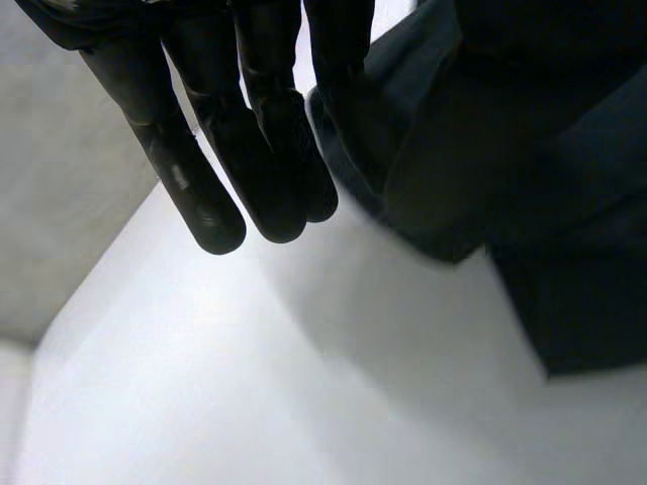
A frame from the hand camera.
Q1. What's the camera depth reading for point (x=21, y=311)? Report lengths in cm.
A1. approx. 50.8 centimeters

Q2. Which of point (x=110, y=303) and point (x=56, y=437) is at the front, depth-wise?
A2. point (x=56, y=437)

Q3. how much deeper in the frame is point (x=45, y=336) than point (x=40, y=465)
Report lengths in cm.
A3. approx. 17.3 centimeters

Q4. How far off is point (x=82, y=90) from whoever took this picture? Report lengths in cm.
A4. approx. 45.7 centimeters

